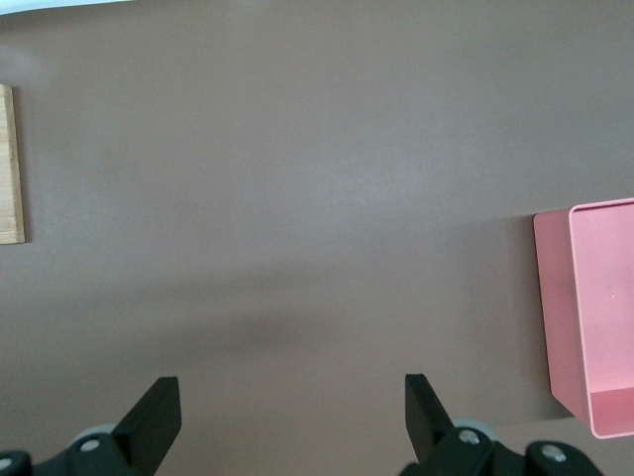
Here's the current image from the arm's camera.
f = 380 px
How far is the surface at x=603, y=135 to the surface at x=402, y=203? Around 13.3 in.
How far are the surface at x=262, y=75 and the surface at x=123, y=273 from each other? Around 14.8 in.
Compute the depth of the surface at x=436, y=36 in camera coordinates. Around 23.3 in.
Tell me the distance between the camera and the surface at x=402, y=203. Around 23.7 in.
